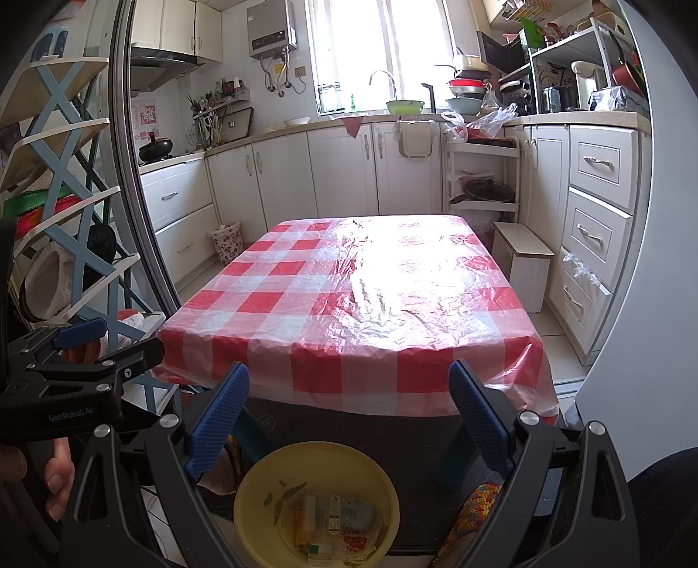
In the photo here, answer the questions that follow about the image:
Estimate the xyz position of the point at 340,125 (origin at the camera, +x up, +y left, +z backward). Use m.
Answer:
(0.923, 0.049, -1.284)

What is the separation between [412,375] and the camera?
0.249 metres

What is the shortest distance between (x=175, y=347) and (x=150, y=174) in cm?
131.9

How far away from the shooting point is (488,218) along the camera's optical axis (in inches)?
47.05

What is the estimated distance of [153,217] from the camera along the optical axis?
114.5 centimetres

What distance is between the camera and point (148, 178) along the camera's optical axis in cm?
104.8

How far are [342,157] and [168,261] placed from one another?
3.822ft

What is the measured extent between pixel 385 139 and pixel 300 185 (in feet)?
1.893

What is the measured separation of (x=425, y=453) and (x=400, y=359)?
0.448 metres

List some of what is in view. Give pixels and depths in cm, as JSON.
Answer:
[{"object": "checkered table", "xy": [349, 306], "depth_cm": 33.9}, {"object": "single yellow basin", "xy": [262, 481], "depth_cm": 31.7}]

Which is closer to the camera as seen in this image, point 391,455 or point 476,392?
point 476,392

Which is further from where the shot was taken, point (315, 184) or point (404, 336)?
point (315, 184)

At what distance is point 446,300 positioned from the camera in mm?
324

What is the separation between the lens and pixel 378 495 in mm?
356

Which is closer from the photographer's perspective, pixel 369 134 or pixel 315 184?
pixel 369 134

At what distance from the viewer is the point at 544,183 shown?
31.85 inches

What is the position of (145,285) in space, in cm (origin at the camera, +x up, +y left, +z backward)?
(2.1, 57.7, -60.2)

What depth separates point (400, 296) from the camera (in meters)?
0.348
